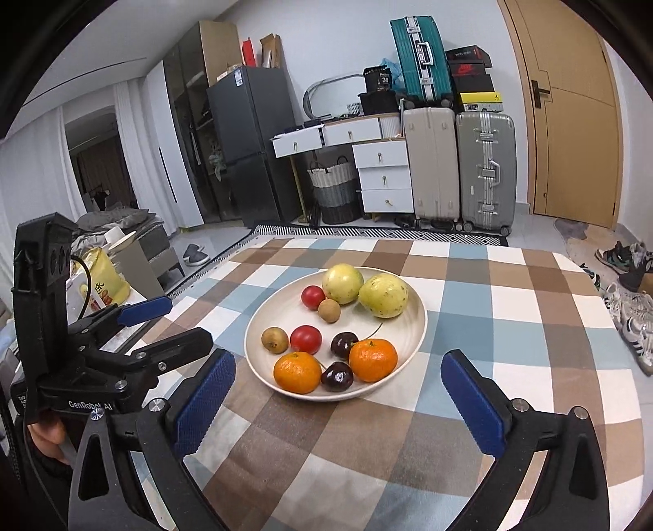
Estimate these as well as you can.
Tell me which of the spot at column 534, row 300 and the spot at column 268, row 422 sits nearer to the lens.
The spot at column 268, row 422.
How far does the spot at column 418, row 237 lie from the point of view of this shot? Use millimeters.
1694 millimeters.
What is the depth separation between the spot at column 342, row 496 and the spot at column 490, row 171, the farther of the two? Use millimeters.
1147 millimeters.
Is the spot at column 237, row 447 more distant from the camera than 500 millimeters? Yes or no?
No.
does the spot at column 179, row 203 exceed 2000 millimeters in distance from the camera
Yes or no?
Yes.
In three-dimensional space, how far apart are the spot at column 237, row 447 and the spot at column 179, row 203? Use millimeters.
3823 millimeters.
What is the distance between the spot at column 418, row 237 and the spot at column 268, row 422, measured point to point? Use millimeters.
1670 millimeters.
